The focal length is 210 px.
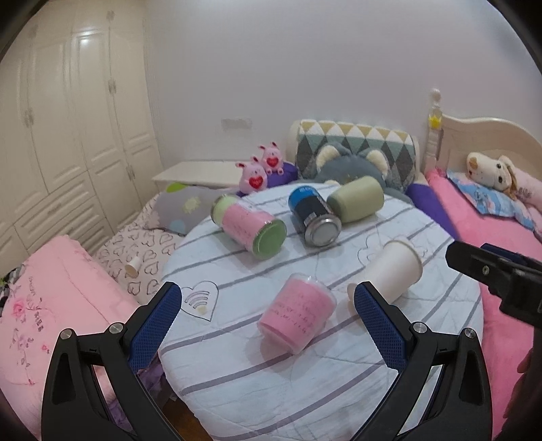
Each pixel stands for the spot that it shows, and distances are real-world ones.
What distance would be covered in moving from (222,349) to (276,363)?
6.3cm

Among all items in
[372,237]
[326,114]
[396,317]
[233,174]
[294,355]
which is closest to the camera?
[396,317]

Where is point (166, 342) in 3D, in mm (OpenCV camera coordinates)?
(-121, 146, 203)

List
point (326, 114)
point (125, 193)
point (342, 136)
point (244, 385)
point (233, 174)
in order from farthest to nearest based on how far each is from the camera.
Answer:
1. point (125, 193)
2. point (233, 174)
3. point (326, 114)
4. point (342, 136)
5. point (244, 385)

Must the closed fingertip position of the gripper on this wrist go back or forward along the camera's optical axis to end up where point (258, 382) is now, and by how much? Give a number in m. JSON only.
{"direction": "forward", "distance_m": 0.036}

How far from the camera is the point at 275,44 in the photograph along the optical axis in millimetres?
935

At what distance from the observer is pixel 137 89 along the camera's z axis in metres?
1.348

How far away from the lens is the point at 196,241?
0.368m

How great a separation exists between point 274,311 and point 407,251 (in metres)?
0.176

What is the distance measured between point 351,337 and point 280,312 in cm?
9.7

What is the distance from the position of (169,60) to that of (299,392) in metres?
2.029

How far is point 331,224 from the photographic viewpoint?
1.029 ft

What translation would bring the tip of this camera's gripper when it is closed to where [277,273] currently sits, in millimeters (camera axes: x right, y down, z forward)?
(17, 38, 165)

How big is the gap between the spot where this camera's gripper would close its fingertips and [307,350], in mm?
131

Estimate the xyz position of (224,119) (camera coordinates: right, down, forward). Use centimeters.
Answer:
(-30.6, -76.2, 138.2)

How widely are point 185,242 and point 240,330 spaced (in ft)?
0.694

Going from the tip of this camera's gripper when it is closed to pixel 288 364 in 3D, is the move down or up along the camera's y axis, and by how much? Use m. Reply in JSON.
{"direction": "down", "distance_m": 0.114}

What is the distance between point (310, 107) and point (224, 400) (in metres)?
1.342

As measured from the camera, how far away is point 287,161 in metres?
1.149

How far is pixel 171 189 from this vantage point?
4.100ft

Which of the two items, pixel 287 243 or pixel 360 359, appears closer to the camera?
pixel 360 359

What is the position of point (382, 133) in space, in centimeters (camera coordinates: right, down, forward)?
(63.7, -48.8, 93.2)

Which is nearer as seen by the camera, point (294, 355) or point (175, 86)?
point (294, 355)

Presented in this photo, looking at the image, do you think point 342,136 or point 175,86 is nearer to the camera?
point 342,136

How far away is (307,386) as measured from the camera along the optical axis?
0.519 ft

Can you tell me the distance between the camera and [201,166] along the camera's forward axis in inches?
61.37

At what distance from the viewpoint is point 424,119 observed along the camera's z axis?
834 mm
